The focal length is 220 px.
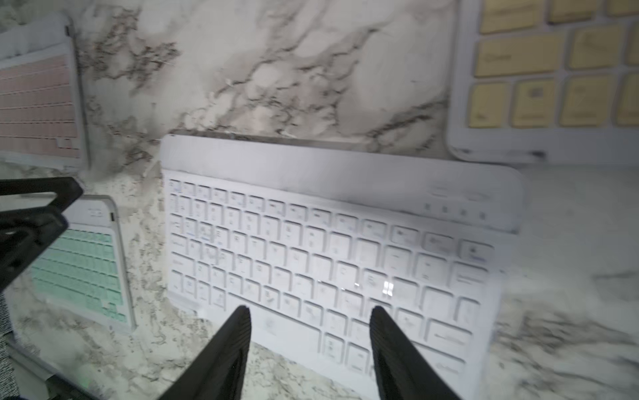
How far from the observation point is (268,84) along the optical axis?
6.02 inches

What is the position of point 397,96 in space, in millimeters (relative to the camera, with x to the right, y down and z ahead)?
(47, -50, 123)

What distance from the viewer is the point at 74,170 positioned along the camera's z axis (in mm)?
263

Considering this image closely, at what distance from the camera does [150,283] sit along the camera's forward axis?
0.238m

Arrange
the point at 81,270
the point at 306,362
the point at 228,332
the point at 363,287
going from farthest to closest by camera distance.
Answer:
1. the point at 81,270
2. the point at 306,362
3. the point at 363,287
4. the point at 228,332

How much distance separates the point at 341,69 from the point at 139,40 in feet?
0.615

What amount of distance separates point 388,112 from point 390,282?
94 millimetres

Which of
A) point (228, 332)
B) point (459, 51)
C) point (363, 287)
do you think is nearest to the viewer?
point (228, 332)

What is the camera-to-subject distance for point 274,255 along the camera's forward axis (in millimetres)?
169

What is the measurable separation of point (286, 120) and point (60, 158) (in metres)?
0.309

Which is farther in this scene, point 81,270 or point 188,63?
point 81,270

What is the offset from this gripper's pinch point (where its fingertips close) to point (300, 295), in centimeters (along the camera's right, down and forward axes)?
(-0.9, 1.9, 7.1)

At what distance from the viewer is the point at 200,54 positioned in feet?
0.563

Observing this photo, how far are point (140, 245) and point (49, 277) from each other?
23.7 cm

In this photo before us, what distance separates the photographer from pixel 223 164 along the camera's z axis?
0.585ft

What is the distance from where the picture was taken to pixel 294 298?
0.167 meters

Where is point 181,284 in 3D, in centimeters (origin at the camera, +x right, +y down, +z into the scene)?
(-12.7, 8.2, 21.8)

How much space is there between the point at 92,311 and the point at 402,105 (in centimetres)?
42.0

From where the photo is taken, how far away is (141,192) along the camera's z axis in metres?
0.224

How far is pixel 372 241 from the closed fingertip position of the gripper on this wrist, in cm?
6.3

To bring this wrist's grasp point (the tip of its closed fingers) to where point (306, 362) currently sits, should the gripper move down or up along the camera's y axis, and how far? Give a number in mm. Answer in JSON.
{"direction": "down", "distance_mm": 69}

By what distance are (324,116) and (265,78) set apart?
50 mm

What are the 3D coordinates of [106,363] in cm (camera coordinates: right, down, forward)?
(-27.9, 21.5, 30.4)

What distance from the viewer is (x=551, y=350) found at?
0.110 metres

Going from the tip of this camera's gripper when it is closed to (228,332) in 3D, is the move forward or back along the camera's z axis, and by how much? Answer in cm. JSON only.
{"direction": "back", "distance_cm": 1.8}

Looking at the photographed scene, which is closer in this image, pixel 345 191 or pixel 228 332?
pixel 228 332
